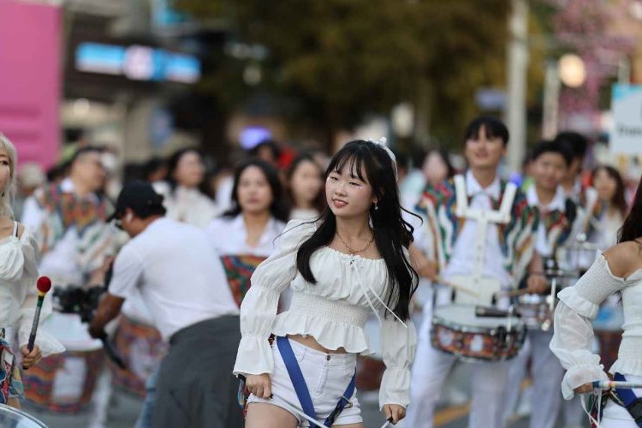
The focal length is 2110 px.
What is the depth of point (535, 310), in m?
12.030
